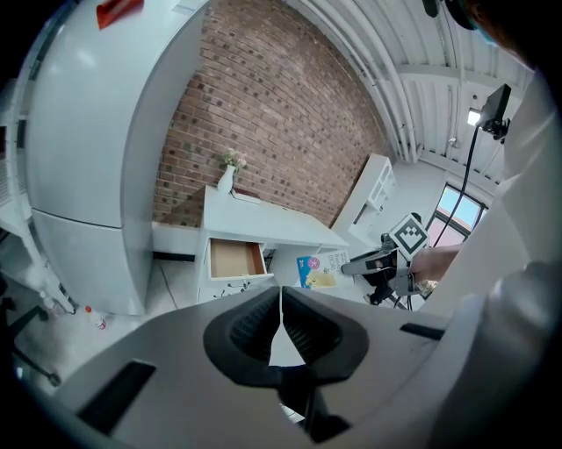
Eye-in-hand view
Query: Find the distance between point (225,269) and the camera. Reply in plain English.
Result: 0.676 meters from the camera.
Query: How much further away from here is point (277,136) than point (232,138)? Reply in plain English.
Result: 0.158 meters behind.
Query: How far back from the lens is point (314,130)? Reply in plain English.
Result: Close to 1.180 meters.
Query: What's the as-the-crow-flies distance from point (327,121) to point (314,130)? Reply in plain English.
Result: 0.219 meters
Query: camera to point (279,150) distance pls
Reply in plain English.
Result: It's about 1.127 meters away.
